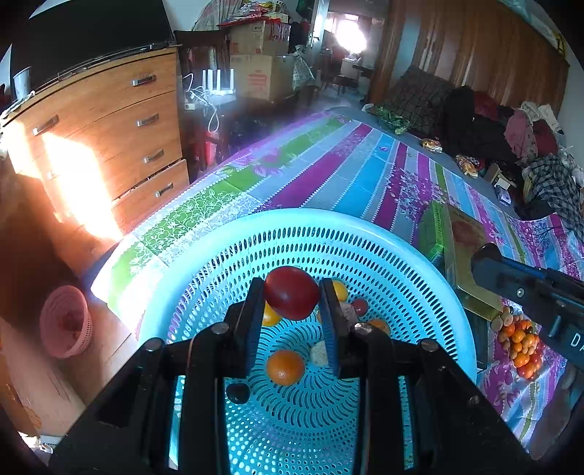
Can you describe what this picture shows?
A gripper holds a dark red round object above a light blue perforated basket with a few fruit-like items in it, on a bed with a colourful striped cover in a cluttered room.
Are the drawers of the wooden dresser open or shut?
They are shut.
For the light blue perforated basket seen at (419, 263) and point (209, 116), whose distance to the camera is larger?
Point (209, 116)
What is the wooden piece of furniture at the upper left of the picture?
It is a wooden chest of drawers with dark handles.
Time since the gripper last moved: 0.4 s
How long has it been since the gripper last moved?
It has been 0.4 seconds since the gripper last moved.
